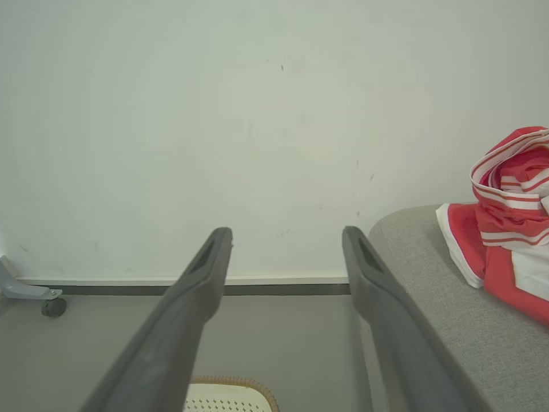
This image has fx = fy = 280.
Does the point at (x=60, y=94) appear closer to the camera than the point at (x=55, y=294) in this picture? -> yes
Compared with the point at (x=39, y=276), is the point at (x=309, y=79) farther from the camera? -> no
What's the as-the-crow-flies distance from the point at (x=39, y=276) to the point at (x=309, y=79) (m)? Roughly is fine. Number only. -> 1.03
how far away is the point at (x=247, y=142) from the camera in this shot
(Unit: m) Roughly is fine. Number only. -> 0.65
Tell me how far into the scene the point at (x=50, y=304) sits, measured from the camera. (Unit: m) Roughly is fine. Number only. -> 0.83
